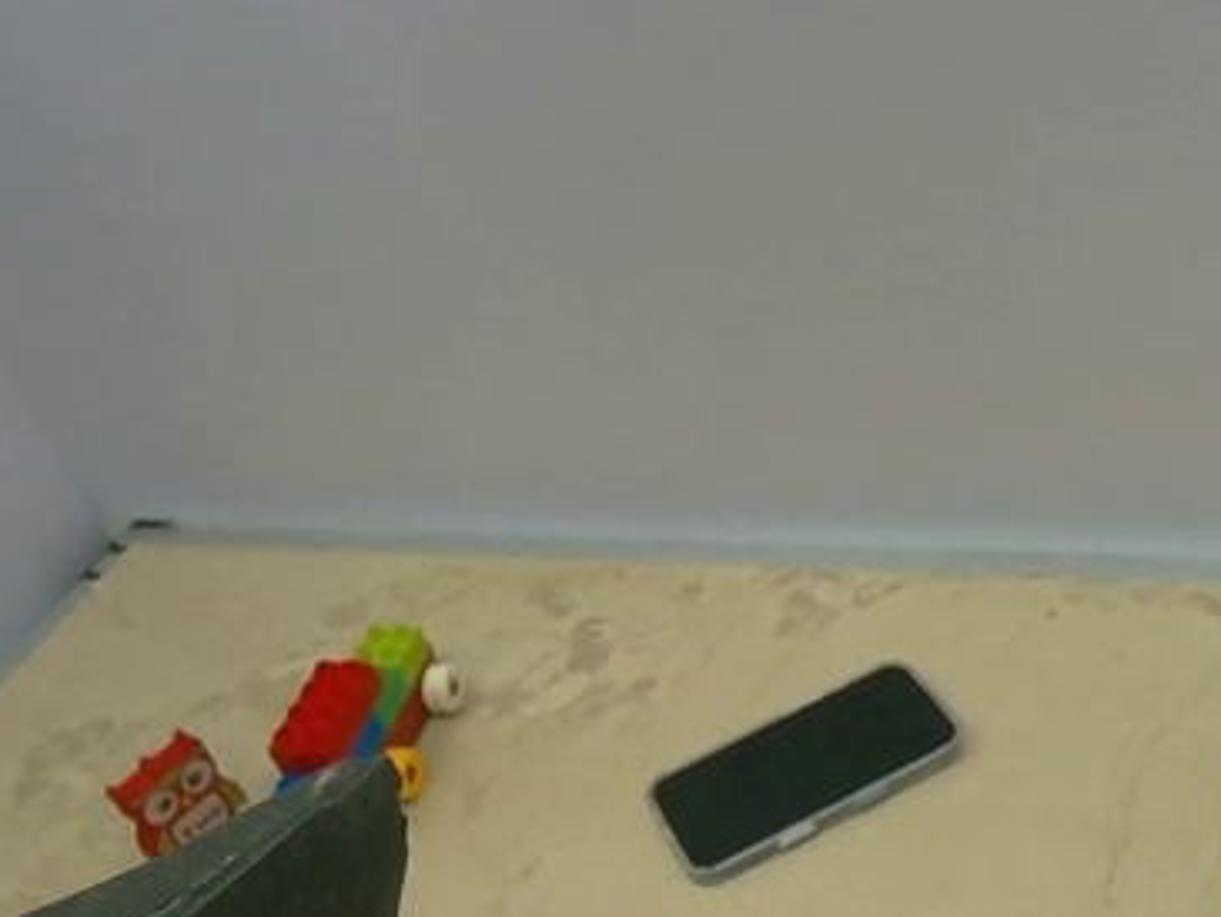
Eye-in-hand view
From the viewpoint of this photo, the uncased black phone located at [807, 768] is 72 cm away.
Along its longest axis, the uncased black phone located at [807, 768] measures 15 cm.
